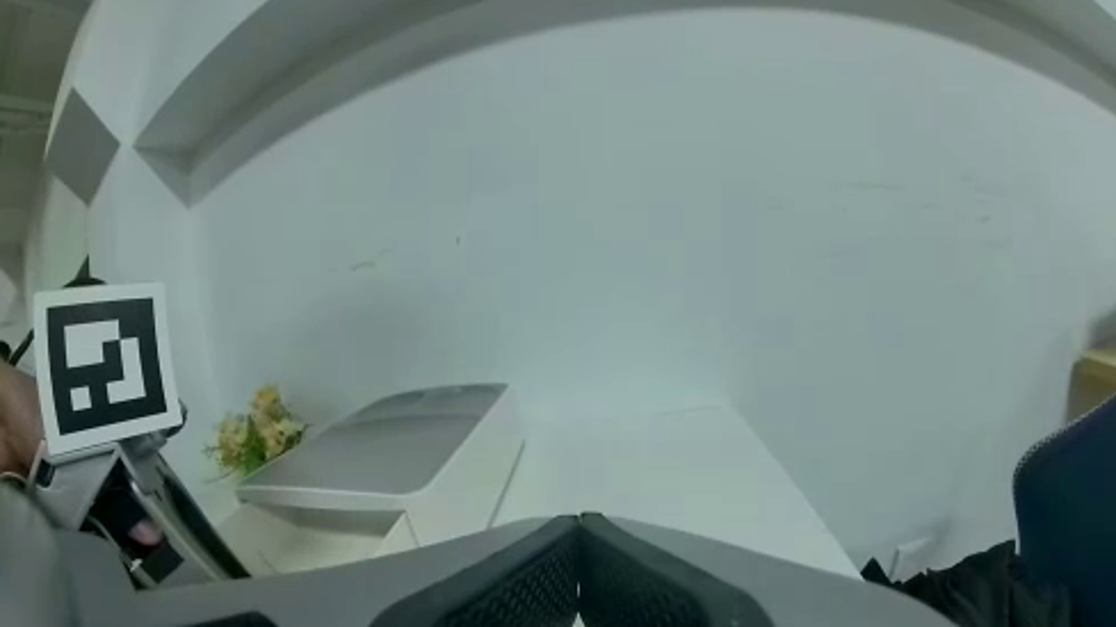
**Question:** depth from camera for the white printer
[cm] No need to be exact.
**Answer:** 23

